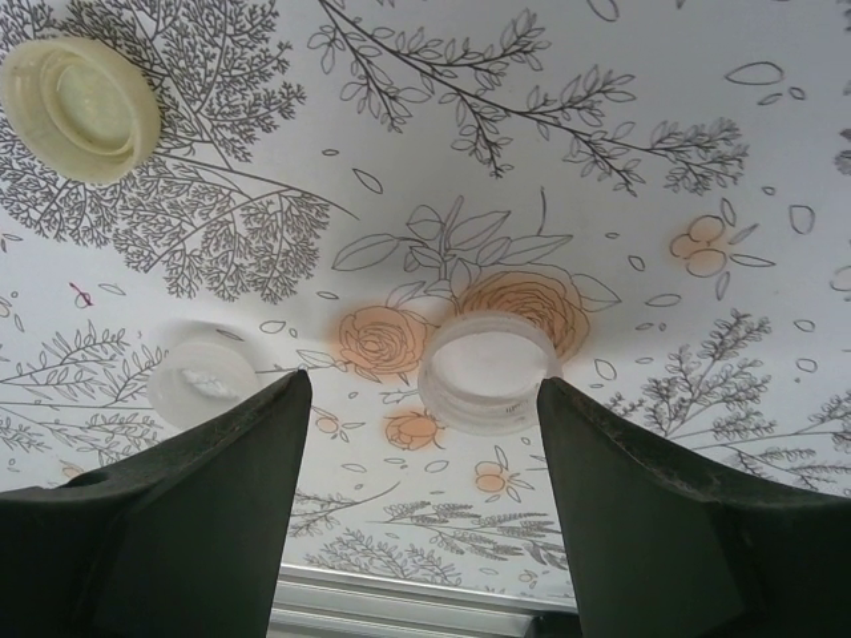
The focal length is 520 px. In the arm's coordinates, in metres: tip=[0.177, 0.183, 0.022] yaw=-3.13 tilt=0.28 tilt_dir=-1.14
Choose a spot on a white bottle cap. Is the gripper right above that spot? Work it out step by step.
White bottle cap: pixel (488, 359)
Where the gripper would land: (427, 354)
Gap right in the picture ≈ 0.019 m
Gap up in the picture ≈ 0.000 m
Picture right, in the arm's axes = (cos(yaw), sin(yaw)) = (cos(-3.13), sin(-3.13)) = (-1.000, -0.012)
Picture up, in the arm's axes = (-sin(yaw), cos(yaw)) = (0.012, -1.000)
Move = gap right × picture right + gap up × picture up = 0.019 × (-1.000, -0.012) + 0.000 × (0.012, -1.000) = (-0.019, 0.000) m
Target = tip + move = (0.177, 0.183) + (-0.019, 0.000) = (0.158, 0.183) m
Length of the move = √((-0.019)² + 0.000²) = 0.019 m
Lined up (within 0.02 m)? 0.019 < 0.02, so yes
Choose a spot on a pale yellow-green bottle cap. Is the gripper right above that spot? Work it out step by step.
Pale yellow-green bottle cap: pixel (81, 106)
Where the gripper would land: (427, 354)
Gap right in the picture ≈ -0.083 m
Gap up in the picture ≈ 0.071 m
Picture right, in the arm's axes = (cos(yaw), sin(yaw)) = (cos(-3.13), sin(-3.13)) = (-1.000, -0.012)
Picture up, in the arm's axes = (-sin(yaw), cos(yaw)) = (0.012, -1.000)
Move = gap right × picture right + gap up × picture up = -0.083 × (-1.000, -0.012) + 0.071 × (0.012, -1.000) = (0.084, -0.070) m
Target = tip + move = (0.177, 0.183) + (0.084, -0.070) = (0.261, 0.113) m
Length of the move = √(0.084² + (-0.070)²) = 0.109 m
Lined up (within 0.02 m)? 0.109 ≥ 0.02, so no
